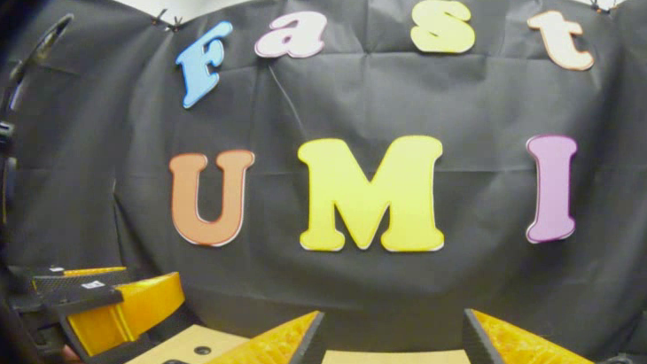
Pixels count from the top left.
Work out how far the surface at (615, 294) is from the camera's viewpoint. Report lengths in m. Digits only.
0.443
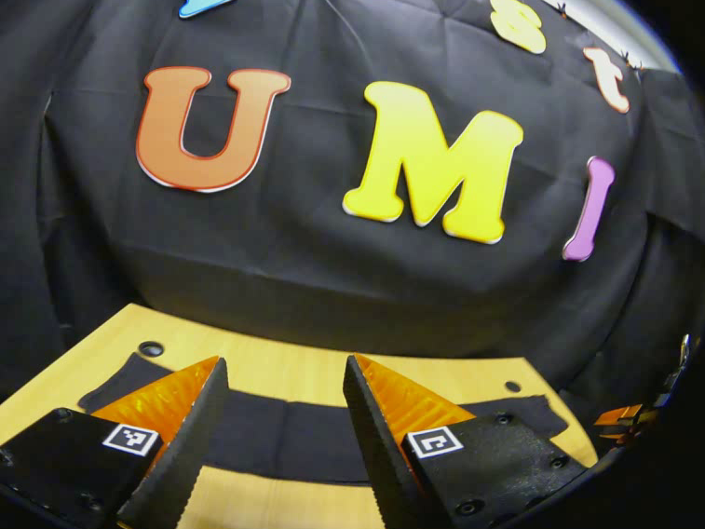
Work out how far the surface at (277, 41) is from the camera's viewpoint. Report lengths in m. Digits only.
0.379
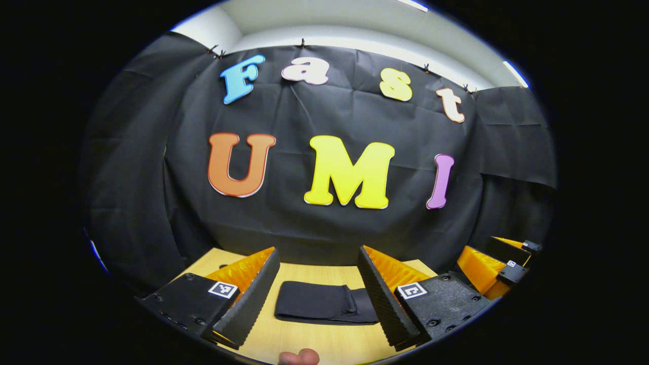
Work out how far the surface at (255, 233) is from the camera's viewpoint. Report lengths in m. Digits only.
0.644
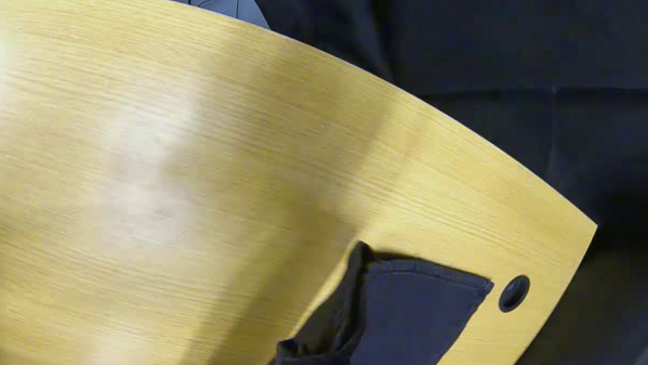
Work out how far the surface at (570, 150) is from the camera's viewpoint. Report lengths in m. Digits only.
0.512
